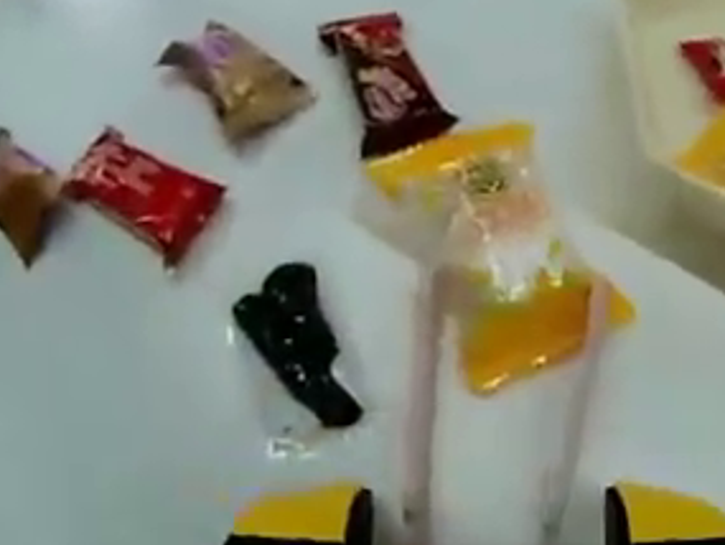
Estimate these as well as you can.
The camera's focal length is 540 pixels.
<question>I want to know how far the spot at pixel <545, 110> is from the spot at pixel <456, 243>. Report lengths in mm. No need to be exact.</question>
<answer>80 mm.</answer>
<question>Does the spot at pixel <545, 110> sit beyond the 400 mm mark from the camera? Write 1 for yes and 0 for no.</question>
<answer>0</answer>
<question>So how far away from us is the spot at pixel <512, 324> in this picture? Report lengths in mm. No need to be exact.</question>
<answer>134 mm.</answer>
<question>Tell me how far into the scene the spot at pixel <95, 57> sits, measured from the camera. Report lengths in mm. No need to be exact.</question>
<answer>267 mm.</answer>
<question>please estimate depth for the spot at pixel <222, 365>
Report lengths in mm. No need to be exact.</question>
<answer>156 mm.</answer>
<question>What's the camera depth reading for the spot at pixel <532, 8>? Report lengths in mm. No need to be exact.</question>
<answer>219 mm.</answer>
